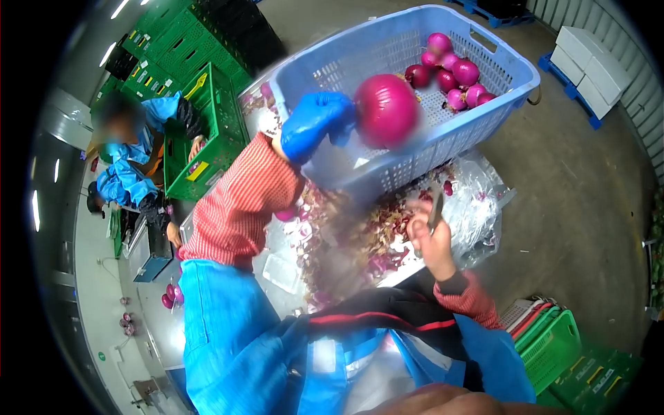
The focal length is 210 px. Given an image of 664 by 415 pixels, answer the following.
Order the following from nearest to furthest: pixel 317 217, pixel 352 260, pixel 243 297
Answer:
pixel 243 297
pixel 352 260
pixel 317 217

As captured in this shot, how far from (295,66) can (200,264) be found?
1.694ft

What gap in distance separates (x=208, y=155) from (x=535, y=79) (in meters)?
0.99

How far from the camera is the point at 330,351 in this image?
189 mm

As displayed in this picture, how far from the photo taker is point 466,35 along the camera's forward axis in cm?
39.5

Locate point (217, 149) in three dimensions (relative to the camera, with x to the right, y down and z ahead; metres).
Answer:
(-0.478, -0.197, 0.608)

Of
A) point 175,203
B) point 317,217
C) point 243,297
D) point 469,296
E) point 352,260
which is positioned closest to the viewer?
point 243,297

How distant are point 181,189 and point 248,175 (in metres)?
0.74

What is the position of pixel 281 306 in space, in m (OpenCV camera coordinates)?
(-0.243, 0.327, 0.609)

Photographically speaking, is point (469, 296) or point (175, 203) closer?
point (469, 296)

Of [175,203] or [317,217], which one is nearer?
[317,217]

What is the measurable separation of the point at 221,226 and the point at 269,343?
6.29 inches

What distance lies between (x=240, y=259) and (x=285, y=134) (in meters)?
0.21

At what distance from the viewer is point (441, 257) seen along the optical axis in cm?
32.7

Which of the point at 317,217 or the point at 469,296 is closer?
the point at 469,296

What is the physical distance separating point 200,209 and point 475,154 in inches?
27.05

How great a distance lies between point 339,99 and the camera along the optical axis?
0.23 m

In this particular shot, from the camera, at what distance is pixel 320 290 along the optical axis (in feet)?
1.91

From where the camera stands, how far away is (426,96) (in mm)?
632

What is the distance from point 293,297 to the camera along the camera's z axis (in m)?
0.60

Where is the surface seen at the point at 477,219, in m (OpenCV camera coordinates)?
(0.312, 0.035, 0.479)

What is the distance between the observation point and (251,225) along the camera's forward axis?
255 millimetres

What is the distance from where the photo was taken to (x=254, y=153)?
0.718 ft
